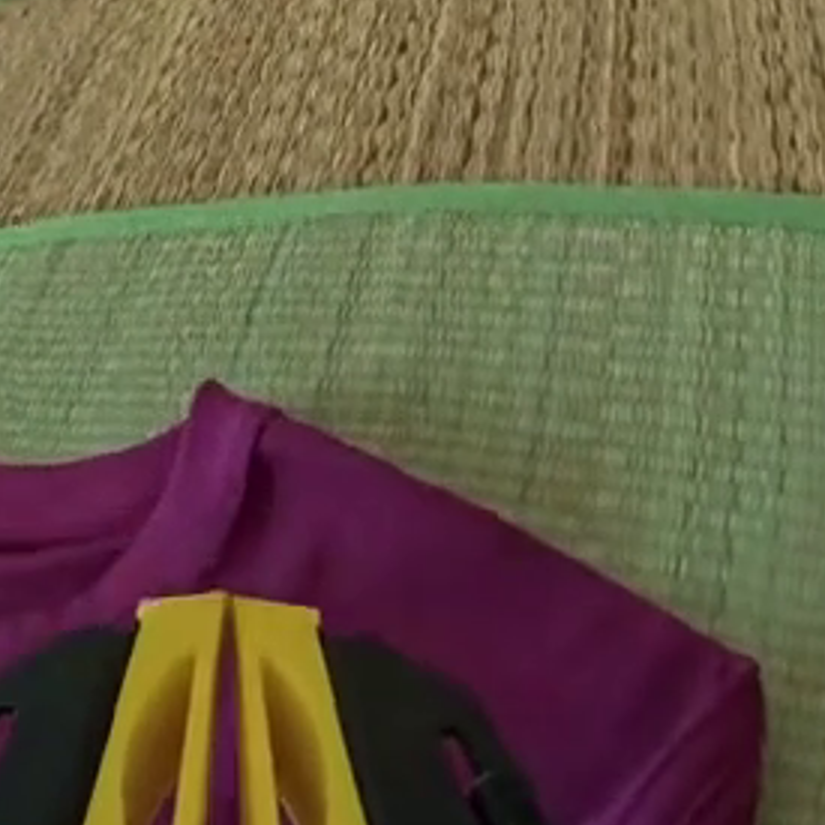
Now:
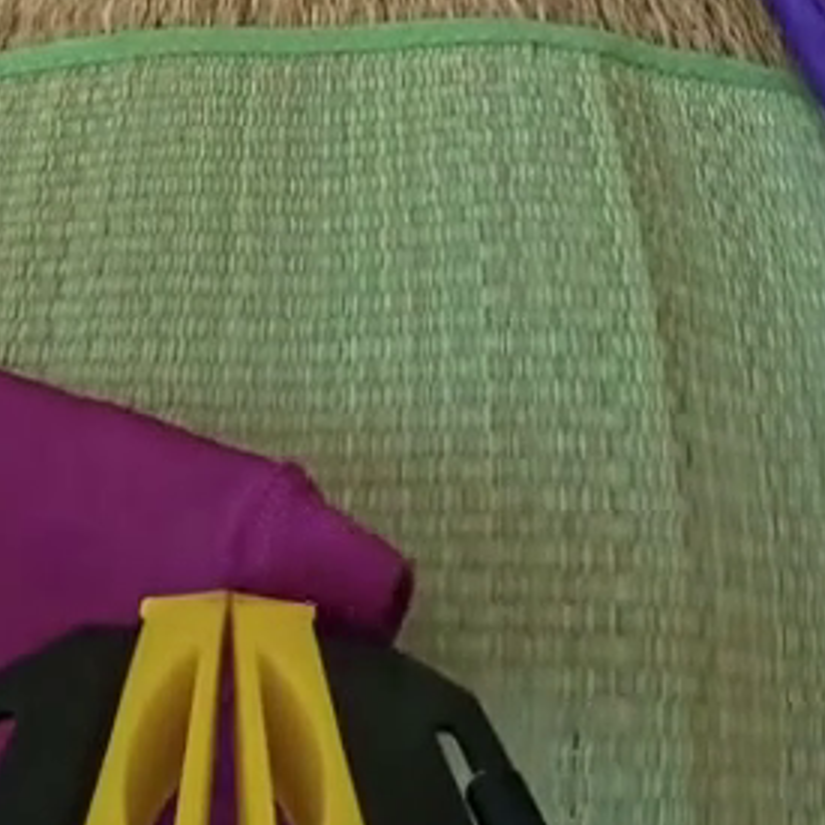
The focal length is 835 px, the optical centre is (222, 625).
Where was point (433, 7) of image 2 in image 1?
out of view
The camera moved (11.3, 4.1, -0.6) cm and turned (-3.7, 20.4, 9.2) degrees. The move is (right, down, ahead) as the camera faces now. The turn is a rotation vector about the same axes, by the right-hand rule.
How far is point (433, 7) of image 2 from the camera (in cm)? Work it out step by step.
Match in image 1: out of view, so can't triangulate
Depth by eye ≈ 27.1 cm
